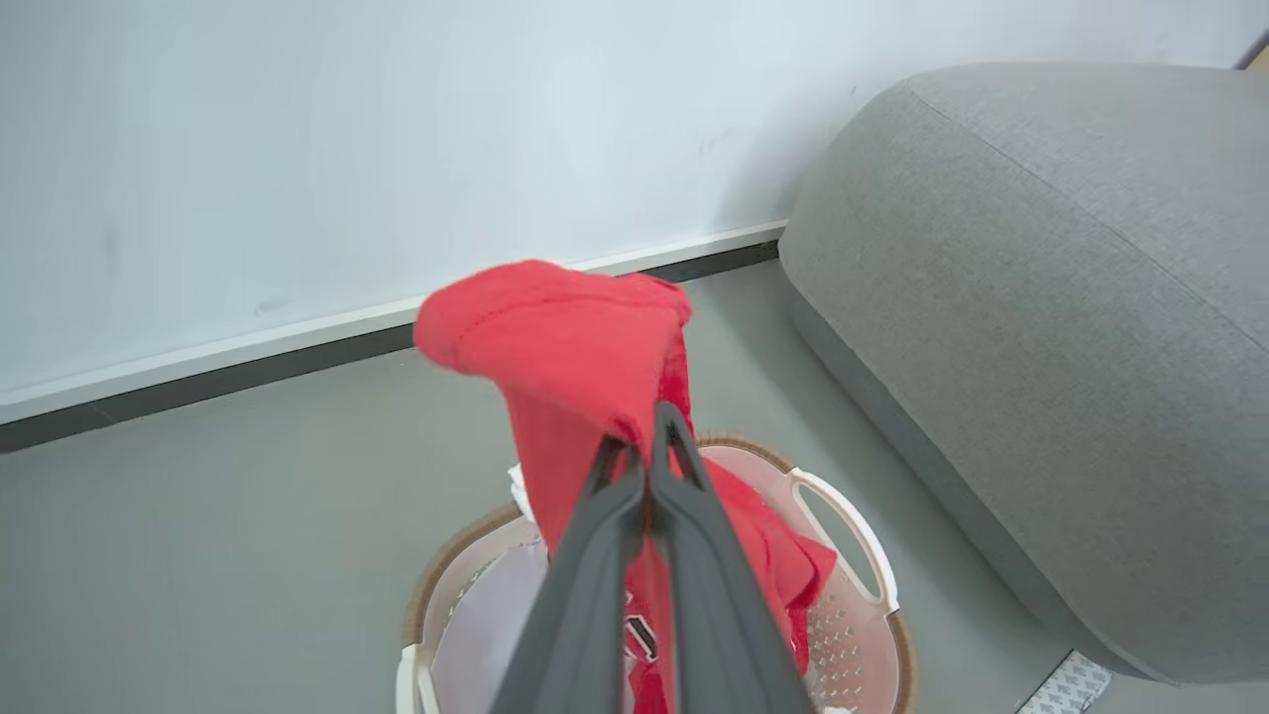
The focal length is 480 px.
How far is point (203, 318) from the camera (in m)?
0.45
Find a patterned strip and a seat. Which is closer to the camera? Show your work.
Patterned strip: at (1066, 686), depth ≈ 44.6 cm
Seat: at (1041, 297), depth ≈ 35.9 cm
Comparison: 35.9 < 44.6
Answer: seat
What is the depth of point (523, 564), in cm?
34.5
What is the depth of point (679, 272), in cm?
70.5
